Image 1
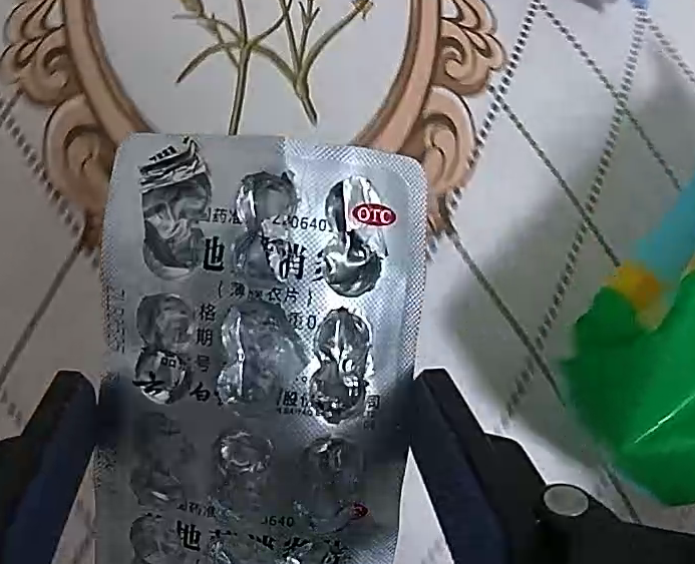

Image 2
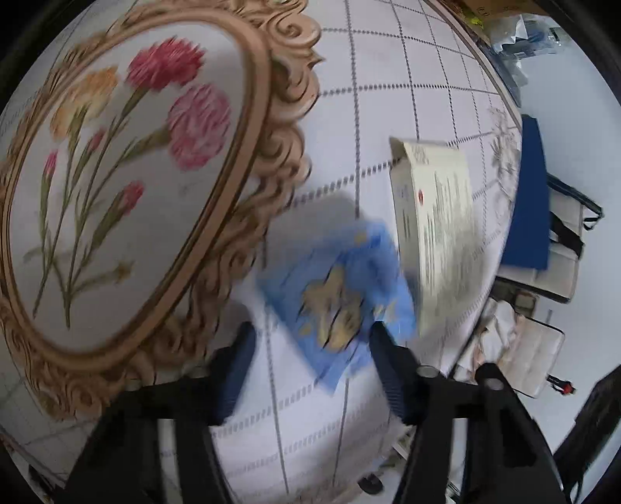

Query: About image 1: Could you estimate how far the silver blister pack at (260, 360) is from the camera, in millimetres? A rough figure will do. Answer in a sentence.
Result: It's roughly 121 millimetres from the lens.
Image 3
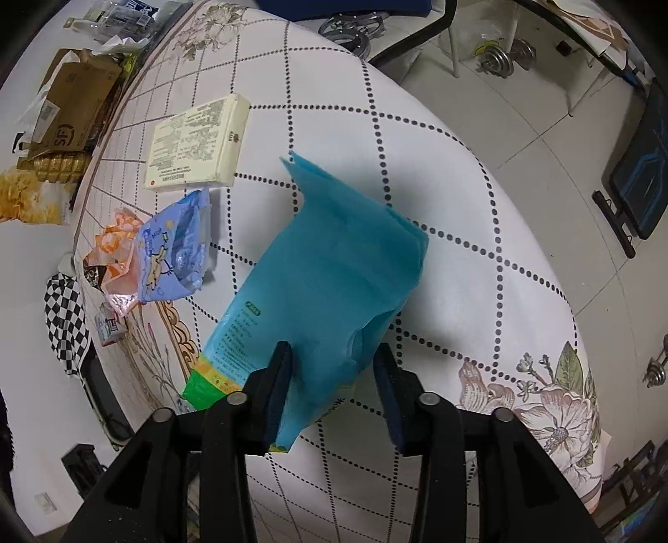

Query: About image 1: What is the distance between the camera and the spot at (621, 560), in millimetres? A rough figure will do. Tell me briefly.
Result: Depth: 74 millimetres.
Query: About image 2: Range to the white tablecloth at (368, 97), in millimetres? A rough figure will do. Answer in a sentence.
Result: That's 154 millimetres.
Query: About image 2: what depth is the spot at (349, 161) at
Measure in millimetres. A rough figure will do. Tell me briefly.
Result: Close to 158 millimetres.
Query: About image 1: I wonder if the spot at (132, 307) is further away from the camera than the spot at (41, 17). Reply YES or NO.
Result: NO
